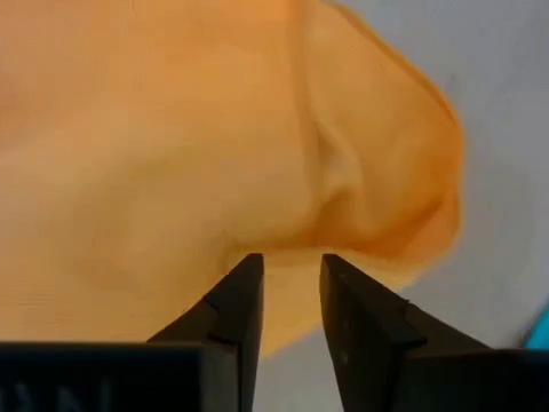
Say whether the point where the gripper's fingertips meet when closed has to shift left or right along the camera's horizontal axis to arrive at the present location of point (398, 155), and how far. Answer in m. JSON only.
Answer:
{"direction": "right", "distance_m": 0.047}

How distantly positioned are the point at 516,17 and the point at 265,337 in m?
0.17

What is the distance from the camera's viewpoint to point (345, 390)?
0.272ft

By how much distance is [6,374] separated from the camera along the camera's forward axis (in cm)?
3.3

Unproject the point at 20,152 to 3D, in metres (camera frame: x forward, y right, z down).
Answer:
(0.137, -0.098, -0.020)

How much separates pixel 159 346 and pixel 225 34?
0.453ft

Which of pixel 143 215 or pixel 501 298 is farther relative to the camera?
pixel 501 298

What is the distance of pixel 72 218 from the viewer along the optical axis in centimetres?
14.3

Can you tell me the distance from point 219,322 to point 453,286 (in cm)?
13.9

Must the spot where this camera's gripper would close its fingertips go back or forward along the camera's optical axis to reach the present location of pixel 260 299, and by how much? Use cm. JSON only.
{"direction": "back", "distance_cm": 2.7}

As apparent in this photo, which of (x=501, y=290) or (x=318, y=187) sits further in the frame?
(x=501, y=290)

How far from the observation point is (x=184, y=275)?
0.508 ft

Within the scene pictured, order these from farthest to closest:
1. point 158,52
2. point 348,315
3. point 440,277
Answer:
point 440,277 > point 158,52 > point 348,315

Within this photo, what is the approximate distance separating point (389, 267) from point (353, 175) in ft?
0.13

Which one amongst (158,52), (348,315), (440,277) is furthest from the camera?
(440,277)

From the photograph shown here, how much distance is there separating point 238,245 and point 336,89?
76mm

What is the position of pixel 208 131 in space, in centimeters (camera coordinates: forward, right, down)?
(14.7, -2.6, -3.0)

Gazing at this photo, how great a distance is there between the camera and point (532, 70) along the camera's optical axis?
0.536 ft

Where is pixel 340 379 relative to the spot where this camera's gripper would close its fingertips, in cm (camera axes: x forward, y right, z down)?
(-2.4, 1.0, 2.0)

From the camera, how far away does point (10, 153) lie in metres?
0.14

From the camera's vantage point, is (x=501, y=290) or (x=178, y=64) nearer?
(x=178, y=64)

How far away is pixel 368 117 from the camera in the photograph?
15.6 centimetres

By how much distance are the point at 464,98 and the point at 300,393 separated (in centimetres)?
15.0

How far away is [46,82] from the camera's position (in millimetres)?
139

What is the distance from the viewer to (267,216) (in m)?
0.15

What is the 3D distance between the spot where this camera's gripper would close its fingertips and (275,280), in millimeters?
48

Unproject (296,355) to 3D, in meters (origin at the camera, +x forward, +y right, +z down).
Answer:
(0.167, 0.010, 0.068)
